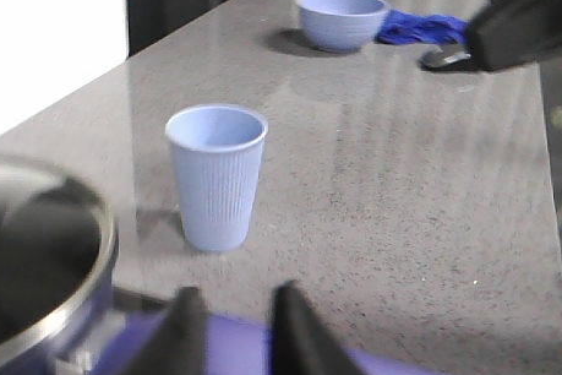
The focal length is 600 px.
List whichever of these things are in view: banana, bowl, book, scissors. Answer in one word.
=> Bowl
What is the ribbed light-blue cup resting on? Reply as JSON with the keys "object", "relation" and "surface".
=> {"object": "ribbed light-blue cup", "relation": "on", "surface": "grey speckled countertop"}
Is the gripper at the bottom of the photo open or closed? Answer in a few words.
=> It is open
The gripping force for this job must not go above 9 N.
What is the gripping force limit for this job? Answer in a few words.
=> 9 N
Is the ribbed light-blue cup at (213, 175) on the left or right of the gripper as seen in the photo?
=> Left.
